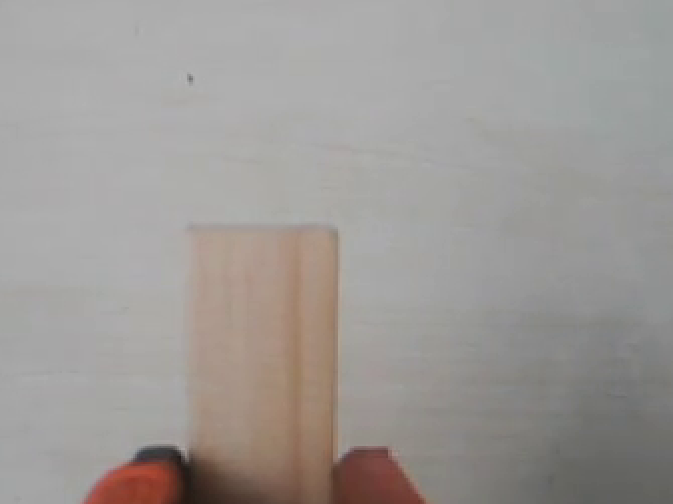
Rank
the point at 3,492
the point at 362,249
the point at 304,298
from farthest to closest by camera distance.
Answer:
the point at 362,249 > the point at 3,492 > the point at 304,298

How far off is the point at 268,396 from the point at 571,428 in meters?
0.207

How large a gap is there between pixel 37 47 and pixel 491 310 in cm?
15.0

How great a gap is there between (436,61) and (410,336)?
84 millimetres

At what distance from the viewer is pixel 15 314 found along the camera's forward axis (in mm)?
254

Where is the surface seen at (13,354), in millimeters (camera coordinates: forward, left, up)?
(252, 84, -27)

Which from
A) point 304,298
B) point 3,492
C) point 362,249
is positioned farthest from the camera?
point 362,249

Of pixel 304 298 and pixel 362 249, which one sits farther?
pixel 362 249

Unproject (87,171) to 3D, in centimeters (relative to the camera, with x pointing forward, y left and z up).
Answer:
(26.6, 6.8, 2.2)

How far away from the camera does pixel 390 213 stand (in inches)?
11.44

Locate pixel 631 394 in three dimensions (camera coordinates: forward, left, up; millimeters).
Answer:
(303, -87, -42)

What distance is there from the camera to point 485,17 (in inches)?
12.25

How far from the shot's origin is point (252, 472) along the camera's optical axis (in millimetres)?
109

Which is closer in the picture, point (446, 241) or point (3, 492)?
point (3, 492)

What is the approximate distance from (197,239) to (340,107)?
192 mm

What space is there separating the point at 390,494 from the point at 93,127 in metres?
0.192

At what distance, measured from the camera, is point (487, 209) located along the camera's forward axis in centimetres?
30.0

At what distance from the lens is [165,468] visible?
0.103 meters

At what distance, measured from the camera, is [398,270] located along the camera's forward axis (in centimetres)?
28.8

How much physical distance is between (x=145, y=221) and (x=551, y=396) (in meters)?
0.128

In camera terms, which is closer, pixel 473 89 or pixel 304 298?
pixel 304 298

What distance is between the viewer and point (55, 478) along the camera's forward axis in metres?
0.250

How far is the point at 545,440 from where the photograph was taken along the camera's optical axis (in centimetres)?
29.2
